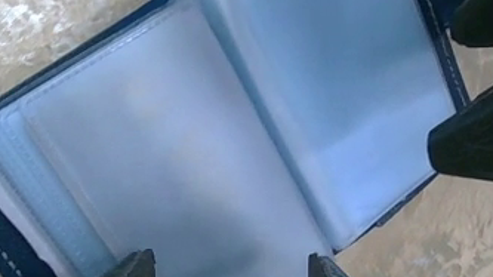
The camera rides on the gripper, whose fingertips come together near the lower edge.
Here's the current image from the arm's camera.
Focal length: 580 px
distance from fingertips to the dark navy wallet? In mm, please.
Around 41 millimetres.
